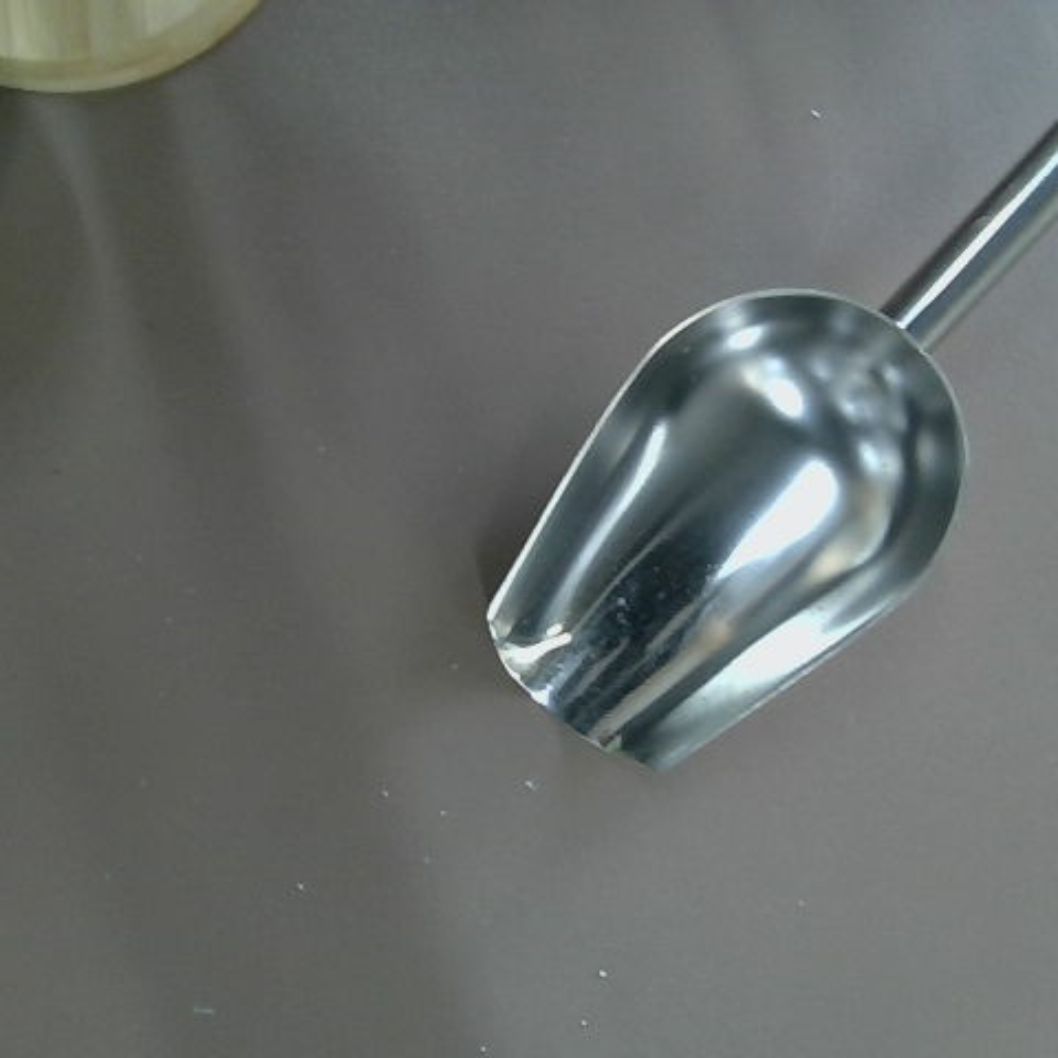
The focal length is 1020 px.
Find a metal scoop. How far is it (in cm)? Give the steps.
Location: (754, 505)
Edge pixels: (724, 302), (965, 462)
Size in pixels = √((965 - 724)² + (462 - 302)²) = 289 px
Real size ≈ 7.7 cm
Distance from the camera = focal length · real size / size in pixels = 1020 · 7.7 / 289 = 27.2 cm
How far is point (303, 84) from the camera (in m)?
0.305
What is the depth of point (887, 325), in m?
0.268
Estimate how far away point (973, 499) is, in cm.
31.9
